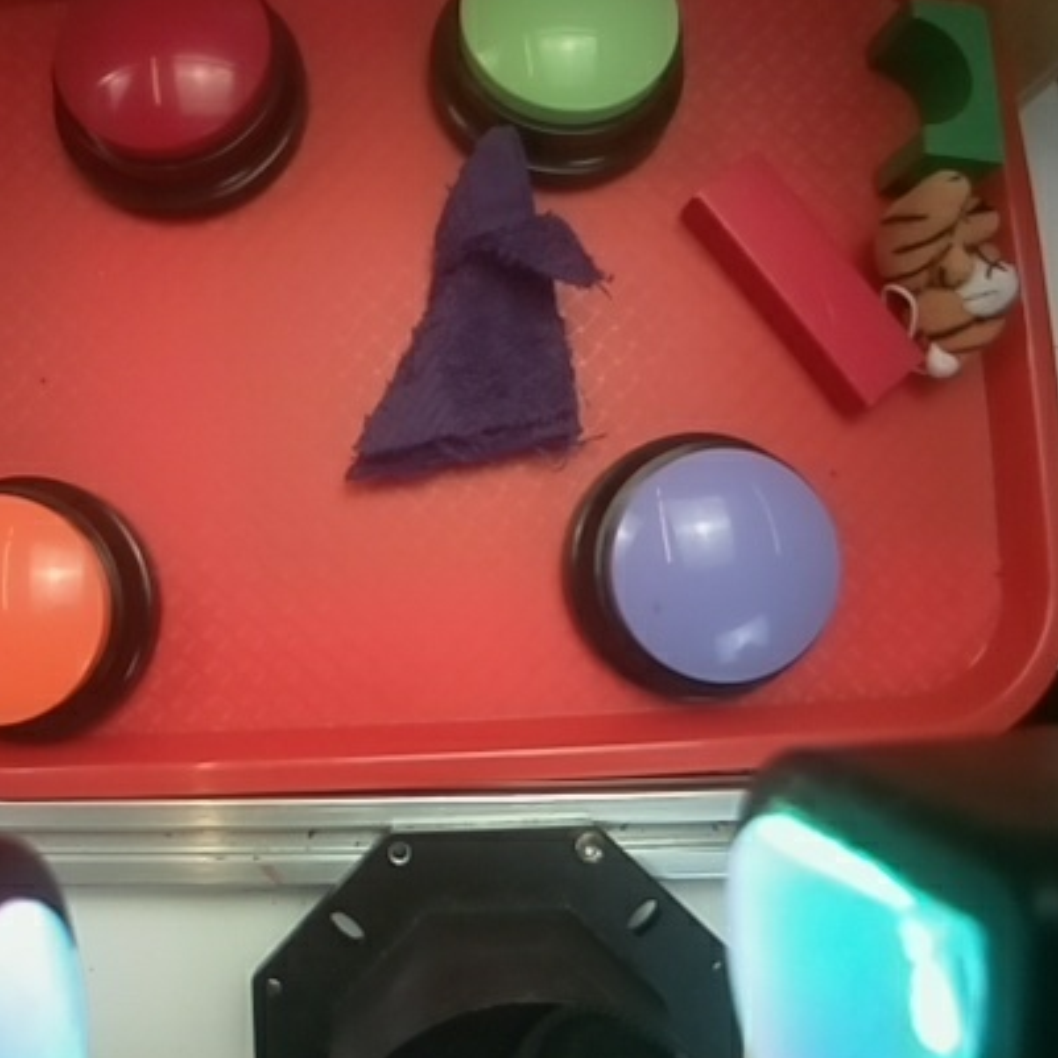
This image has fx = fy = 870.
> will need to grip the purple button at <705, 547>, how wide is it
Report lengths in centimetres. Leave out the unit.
8.1
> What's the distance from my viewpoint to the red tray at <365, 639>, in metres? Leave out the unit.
0.292
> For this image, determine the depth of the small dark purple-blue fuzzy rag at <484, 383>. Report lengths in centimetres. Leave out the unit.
28.1
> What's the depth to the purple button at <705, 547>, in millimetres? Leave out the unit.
260
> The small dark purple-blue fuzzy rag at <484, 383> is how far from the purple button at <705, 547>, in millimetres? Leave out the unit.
87
